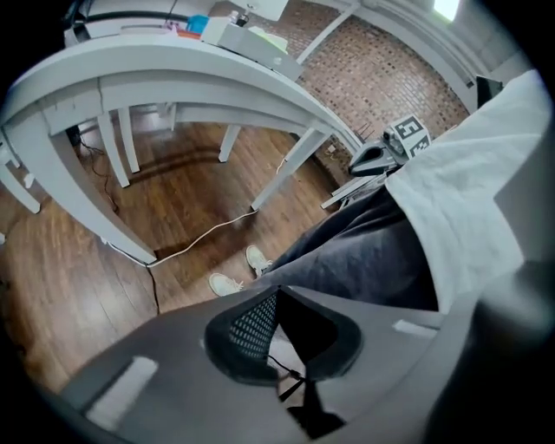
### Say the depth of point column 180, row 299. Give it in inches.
I'd say 19.9in.

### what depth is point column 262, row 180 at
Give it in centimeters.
Approximately 117.9cm.

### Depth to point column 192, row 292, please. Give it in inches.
Depth: 21.8in.

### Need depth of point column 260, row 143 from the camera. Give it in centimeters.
Approximately 144.5cm.

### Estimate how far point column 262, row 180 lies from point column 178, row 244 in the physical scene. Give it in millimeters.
That's roughly 861mm.

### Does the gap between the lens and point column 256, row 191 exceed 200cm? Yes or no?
no

